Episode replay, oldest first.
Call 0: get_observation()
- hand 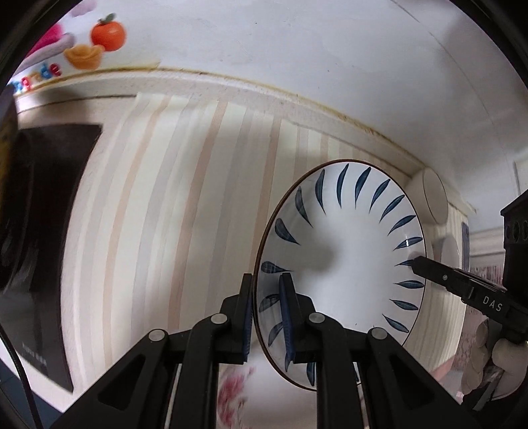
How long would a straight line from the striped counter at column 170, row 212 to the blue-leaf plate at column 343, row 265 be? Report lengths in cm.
19.9 cm.
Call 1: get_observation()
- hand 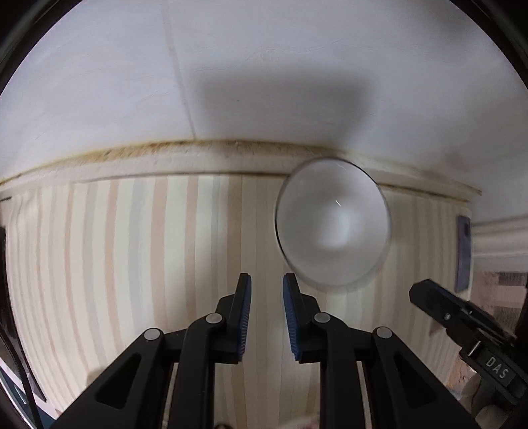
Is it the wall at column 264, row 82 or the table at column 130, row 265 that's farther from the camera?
The table.
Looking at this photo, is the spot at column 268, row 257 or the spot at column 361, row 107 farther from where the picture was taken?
The spot at column 268, row 257.
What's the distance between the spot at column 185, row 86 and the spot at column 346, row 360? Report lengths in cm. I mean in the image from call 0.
34.3 cm.
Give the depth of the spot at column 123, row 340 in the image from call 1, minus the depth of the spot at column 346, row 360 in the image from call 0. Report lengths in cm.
12.2 cm.
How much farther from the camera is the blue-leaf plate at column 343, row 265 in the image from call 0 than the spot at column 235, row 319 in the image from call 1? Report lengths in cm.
11.6 cm.
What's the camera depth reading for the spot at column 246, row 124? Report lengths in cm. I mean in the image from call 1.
20.5 cm.
